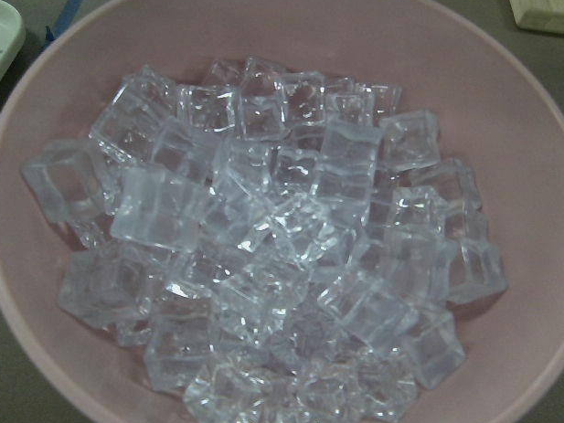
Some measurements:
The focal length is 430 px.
Question: Which sits in front relative to the camera, the spot at <464, 98> or the spot at <484, 273>?
Answer: spot at <484, 273>

Question: Distance, the spot at <464, 98> to the spot at <241, 311> in cm? A rough figure will do. Digits only.
Answer: 14

Question: From this vantage point, how far off is the spot at <241, 311> in cm? A rough figure will do. Digits only.
Answer: 16

